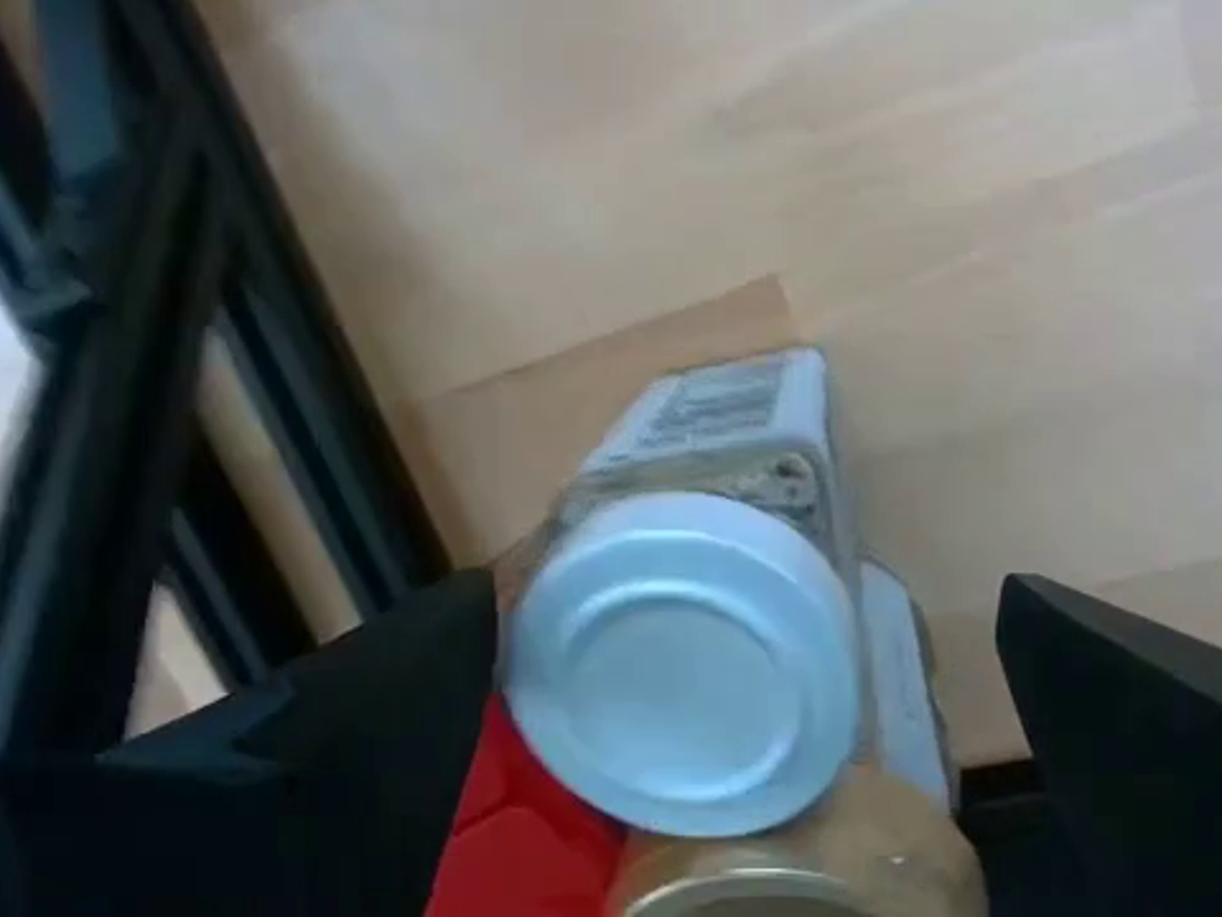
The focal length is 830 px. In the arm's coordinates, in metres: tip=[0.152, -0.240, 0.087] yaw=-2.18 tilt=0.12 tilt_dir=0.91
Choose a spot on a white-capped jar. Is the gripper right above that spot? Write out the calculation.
White-capped jar: pixel (681, 648)
Going straight down, the gripper lands at: (727, 611)
Gap right in the picture ≈ -0.006 m
Gap up in the picture ≈ -0.002 m
Picture right, in the arm's axes = (cos(yaw), sin(yaw)) = (cos(-2.18), sin(-2.18)) = (-0.572, -0.820)
Picture up, in the arm's axes = (-sin(yaw), cos(yaw)) = (0.820, -0.572)
Move = gap right × picture right + gap up × picture up = -0.006 × (-0.572, -0.820) + (-0.002) × (0.820, -0.572) = (0.002, 0.006) m
Goal = tip + move = (0.152, -0.240) + (0.002, 0.006) = (0.154, -0.234) m
Distance to move = √(0.002² + 0.006²) = 0.006 m
Lined up (within 0.02 m)? 0.006 < 0.02, so yes
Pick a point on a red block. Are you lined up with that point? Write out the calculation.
Red block: pixel (518, 829)
Going straight down, the gripper lands at: (727, 611)
Gap right in the picture ≈ -0.037 m
Gap up in the picture ≈ -0.057 m
Picture right, in the arm's axes = (cos(yaw), sin(yaw)) = (cos(-2.18), sin(-2.18)) = (-0.572, -0.820)
Picture up, in the arm's axes = (-sin(yaw), cos(yaw)) = (0.820, -0.572)
Move = gap right × picture right + gap up × picture up = -0.037 × (-0.572, -0.820) + (-0.057) × (0.820, -0.572) = (-0.026, 0.063) m
Goal = tip + move = (0.152, -0.240) + (-0.026, 0.063) = (0.126, -0.177) m
Distance to move = √((-0.026)² + 0.063²) = 0.068 m
Lined up (within 0.02 m)? 0.068 ≥ 0.02, so no
